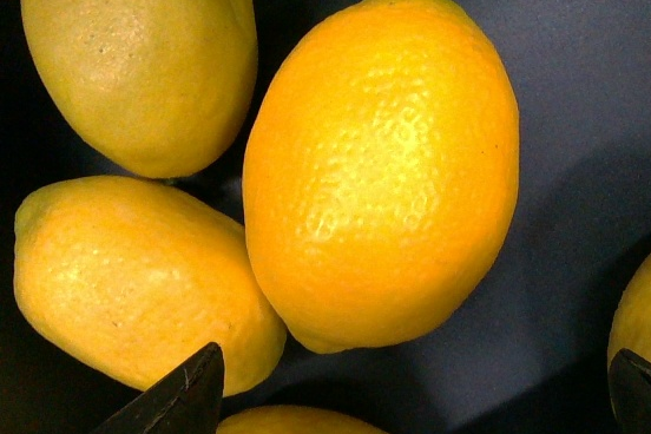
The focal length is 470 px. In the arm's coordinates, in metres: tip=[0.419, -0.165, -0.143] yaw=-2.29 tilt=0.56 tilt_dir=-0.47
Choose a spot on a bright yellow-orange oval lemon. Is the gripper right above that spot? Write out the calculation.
Bright yellow-orange oval lemon: at (377, 170)
Going straight down, the gripper lands at: (417, 355)
Gap right in the image: about -0.007 m
Gap up in the image: about 0.038 m
Image right, in the arm's axes = (cos(yaw), sin(yaw)) = (cos(-2.29), sin(-2.29)) = (-0.659, -0.752)
Image up, in the arm's axes = (-sin(yaw), cos(yaw)) = (0.752, -0.659)
Move = gap right * image right + gap up * image up = -0.007 * (-0.659, -0.752) + 0.038 * (0.752, -0.659) = (0.033, -0.020) m
New position = tip + move = (0.419, -0.165) + (0.033, -0.020) = (0.452, -0.185) m
Distance to move = sqrt(0.033^2 + (-0.020)^2) = 0.039 m
Lined up (within 0.02 m)? 0.039 >= 0.02, so no
